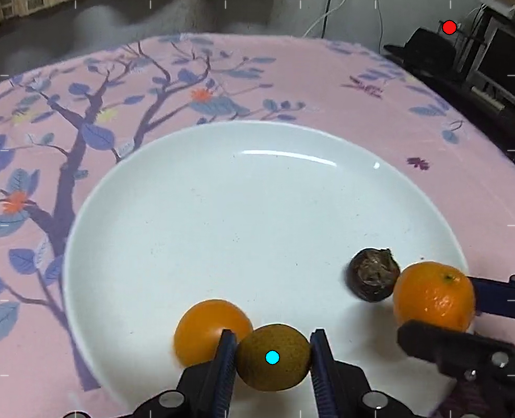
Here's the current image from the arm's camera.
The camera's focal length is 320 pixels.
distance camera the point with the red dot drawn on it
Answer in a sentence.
It's roughly 1.074 m from the lens.
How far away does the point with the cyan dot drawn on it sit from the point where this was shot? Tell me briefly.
Roughly 0.102 m.
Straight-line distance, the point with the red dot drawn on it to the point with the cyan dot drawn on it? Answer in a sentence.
That's roughly 1.555 m.
